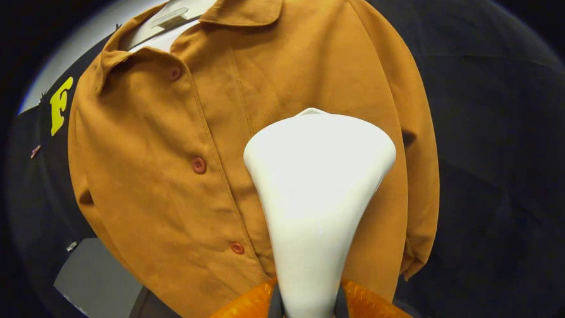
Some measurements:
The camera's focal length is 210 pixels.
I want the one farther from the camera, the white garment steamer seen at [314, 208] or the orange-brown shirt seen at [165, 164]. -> orange-brown shirt
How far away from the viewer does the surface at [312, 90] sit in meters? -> 0.159
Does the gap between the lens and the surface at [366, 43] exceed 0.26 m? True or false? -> False
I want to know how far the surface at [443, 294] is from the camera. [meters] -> 0.414
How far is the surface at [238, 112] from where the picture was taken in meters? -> 0.160
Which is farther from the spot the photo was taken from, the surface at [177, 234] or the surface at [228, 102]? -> surface at [177, 234]
